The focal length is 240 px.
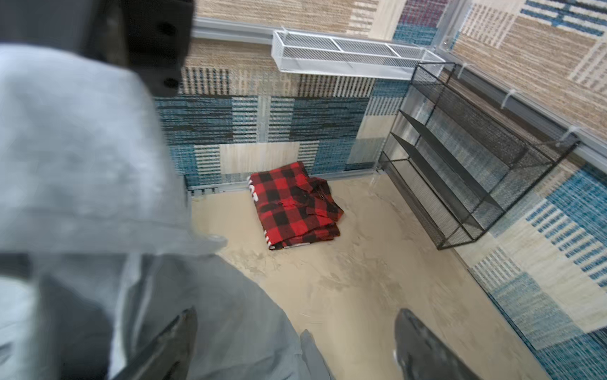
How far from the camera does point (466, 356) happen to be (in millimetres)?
522

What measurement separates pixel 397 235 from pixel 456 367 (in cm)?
69.5

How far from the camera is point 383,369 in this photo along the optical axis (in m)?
0.475

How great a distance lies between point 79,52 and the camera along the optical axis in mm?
60

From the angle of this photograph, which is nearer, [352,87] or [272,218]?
[272,218]

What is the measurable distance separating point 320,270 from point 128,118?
581 mm

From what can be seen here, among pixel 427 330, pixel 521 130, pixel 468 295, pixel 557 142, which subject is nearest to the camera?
pixel 427 330

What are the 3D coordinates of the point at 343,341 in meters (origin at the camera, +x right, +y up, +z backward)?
(0.081, -0.292, -0.496)

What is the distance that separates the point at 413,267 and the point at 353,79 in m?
0.519

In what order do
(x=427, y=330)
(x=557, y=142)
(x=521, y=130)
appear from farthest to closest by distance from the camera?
(x=521, y=130) → (x=557, y=142) → (x=427, y=330)

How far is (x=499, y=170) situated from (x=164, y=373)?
2.471 ft

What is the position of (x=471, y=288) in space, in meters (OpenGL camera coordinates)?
(0.438, -0.240, -0.640)

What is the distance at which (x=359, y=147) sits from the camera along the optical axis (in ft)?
2.942

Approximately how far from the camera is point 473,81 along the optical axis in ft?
1.963

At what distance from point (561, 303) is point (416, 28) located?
69.1 centimetres

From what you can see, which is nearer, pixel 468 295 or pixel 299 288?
pixel 299 288

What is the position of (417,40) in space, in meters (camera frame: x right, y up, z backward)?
(0.318, 0.393, -0.684)

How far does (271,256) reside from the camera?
598 mm

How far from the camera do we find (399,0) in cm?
59.4

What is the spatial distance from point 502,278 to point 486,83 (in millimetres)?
450

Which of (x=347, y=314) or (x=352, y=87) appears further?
(x=352, y=87)

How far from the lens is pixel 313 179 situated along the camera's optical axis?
2.487ft

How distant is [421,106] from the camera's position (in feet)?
2.538
